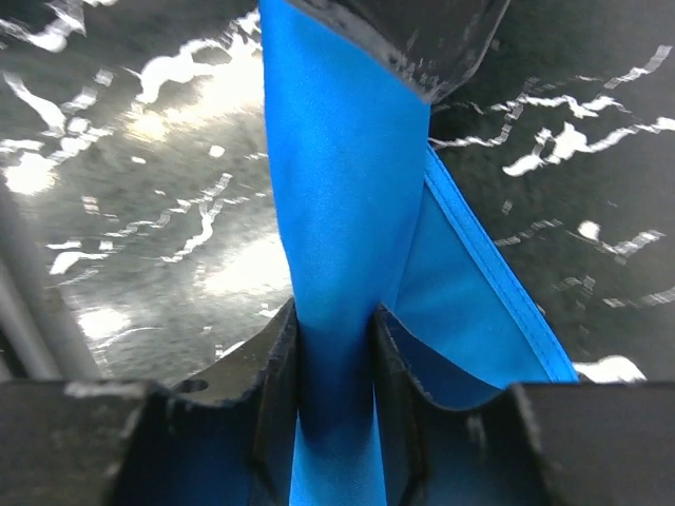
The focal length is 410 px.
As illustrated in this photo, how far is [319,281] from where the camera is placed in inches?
4.85

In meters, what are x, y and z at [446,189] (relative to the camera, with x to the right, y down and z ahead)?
(0.036, -0.023, 0.140)

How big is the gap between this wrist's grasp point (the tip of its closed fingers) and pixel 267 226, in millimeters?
40

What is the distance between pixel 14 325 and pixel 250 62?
0.478 ft

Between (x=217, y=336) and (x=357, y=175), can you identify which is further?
(x=217, y=336)

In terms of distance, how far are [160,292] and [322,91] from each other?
0.335 feet

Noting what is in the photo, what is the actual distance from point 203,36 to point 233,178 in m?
0.048

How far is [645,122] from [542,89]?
0.035 metres

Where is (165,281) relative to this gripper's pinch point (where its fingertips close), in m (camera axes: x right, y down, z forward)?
(-0.067, -0.010, 0.011)

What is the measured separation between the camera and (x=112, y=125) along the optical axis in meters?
0.148

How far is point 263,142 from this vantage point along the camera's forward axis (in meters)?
0.145

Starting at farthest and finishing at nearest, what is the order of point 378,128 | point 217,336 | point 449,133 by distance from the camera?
point 217,336
point 449,133
point 378,128

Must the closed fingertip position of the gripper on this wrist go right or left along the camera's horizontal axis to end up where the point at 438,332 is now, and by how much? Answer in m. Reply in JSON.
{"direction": "right", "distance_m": 0.037}

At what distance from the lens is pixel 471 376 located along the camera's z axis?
82mm

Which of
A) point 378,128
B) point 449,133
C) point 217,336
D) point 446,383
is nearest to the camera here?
point 446,383

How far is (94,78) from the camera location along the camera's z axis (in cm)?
14.4

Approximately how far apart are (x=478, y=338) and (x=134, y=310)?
0.439 ft

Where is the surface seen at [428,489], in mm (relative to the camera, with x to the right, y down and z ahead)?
(13, 35, 62)

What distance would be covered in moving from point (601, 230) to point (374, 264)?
82mm

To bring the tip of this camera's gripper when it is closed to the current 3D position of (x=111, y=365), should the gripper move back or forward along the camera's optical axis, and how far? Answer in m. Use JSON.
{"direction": "forward", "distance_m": 0.022}

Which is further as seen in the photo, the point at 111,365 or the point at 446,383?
the point at 111,365

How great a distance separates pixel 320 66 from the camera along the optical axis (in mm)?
107

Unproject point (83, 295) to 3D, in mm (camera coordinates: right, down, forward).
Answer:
(-104, 15, 165)

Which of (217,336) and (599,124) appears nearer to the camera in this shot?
(599,124)

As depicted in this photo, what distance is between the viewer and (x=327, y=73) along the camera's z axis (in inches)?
4.24

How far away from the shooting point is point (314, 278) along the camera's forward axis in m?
0.123

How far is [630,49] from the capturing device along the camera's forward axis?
12.8 cm
